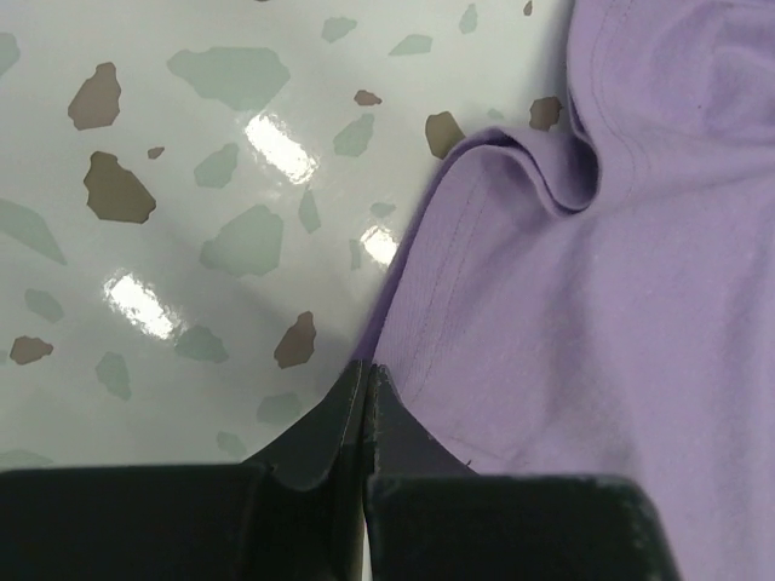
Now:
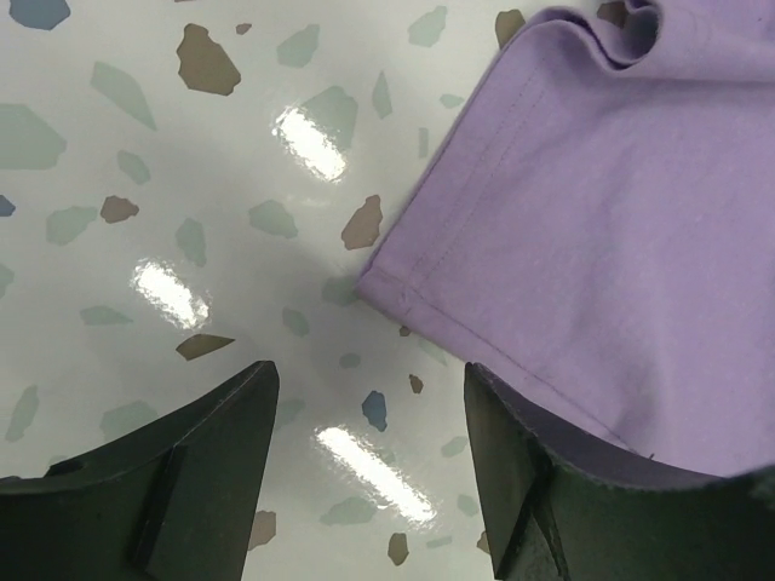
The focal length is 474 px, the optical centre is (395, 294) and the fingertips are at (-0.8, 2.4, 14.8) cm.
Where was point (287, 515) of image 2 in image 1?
out of view
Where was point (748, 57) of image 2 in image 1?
[690, 176]
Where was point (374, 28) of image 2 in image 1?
[297, 141]
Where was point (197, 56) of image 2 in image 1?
[107, 185]
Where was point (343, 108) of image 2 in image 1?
[268, 226]
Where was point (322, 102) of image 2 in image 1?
[245, 222]
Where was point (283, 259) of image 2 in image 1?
[214, 385]
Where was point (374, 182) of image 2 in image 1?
[306, 298]
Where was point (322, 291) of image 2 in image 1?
[257, 412]
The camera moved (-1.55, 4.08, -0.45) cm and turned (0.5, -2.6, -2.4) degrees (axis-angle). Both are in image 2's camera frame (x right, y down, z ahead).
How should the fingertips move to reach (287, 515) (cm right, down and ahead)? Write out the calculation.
Match in image 1: out of view, so can't triangulate
Estimated depth ≈ 17.2 cm
Right of the camera = (x - centre x) · depth / focal length = (287 - 395) · 17.2 / 474 = -3.9 cm
Down from the camera = (y - centre y) · depth / focal length = (515 - 294) · 17.2 / 474 = 8.0 cm
From the fingertips = (right, down, depth) - fingertips = (-3.9, 8.0, 17.2) - (-0.8, 2.4, 14.8) = (-3.1, 5.6, 2.4) cm
Between the fingers? no
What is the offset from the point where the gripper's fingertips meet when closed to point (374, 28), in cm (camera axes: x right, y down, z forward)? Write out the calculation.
Match in image 1: (297, 141)
Lens distortion: small
Without the rotation = (297, 141) rotated by (-0.5, 2.6, 2.4) degrees = (326, 143)
Parallax in y = 143 - 28 = 115 px
Pixels from centre = 143 - 294 = -151 px
Depth = (focal length · move down - pixels from centre · move ahead) / parallax = (474 · 4.08 - (-151) · (-0.45)) / 115 = (1933.92 - 67.95) / 115 = 1865.97 / 115 = 16.2 cm
Right of the camera = (x - centre x) · depth / focal length = (374 - 395) · 16.2 / 474 = -0.7 cm
Down from the camera = (y - centre y) · depth / focal length = (28 - 294) · 16.2 / 474 = -9.1 cm
From the fingertips = (right, down, depth) - fingertips = (-0.7, -9.1, 16.2) - (-0.8, 2.4, 14.8) = (0.1, -11.5, 1.4) cm
Between the fingers? no
